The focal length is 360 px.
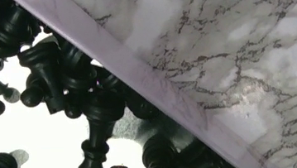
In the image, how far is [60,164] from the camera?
0.576 feet

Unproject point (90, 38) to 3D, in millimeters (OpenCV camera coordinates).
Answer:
(-22, -17, 142)

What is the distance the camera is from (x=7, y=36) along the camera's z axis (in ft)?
0.47

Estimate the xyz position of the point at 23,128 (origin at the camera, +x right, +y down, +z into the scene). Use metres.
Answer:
(-0.059, 0.021, 0.171)

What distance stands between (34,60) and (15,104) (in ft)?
0.11

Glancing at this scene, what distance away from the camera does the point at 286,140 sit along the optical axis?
0.17 m

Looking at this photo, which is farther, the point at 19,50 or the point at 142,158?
the point at 142,158

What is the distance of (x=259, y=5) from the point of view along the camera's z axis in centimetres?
15.5

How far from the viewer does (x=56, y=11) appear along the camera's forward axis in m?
0.14

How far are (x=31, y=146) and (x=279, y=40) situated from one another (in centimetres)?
12.5

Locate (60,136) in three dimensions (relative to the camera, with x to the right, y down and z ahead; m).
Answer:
(-0.042, 0.025, 0.172)

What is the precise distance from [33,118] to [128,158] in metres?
0.05

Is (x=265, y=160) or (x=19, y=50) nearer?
(x=19, y=50)

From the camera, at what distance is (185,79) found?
0.537 feet

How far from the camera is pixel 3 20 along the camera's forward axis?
0.467 ft

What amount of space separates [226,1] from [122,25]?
0.148ft

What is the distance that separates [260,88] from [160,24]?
0.176 feet

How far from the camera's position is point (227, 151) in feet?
0.50

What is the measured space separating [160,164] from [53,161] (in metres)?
0.05

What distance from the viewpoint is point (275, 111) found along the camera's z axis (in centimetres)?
16.7
